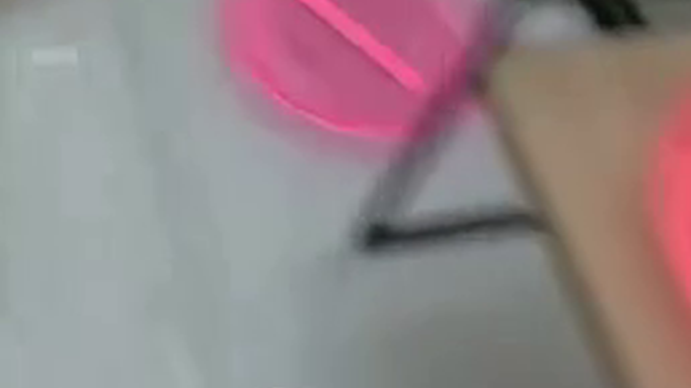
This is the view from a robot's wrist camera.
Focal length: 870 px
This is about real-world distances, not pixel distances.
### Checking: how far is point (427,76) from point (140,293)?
Taking depth into account, point (427,76) and point (140,293) are 21 cm apart.

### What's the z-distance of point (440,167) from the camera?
From the lens, point (440,167) is about 47 cm away.

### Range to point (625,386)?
Point (625,386) appears at a camera distance of 26 cm.

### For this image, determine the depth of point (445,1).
The z-distance from the camera to point (445,1) is 54 cm.

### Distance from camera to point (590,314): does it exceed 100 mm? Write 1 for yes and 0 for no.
1

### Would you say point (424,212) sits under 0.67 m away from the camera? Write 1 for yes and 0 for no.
1

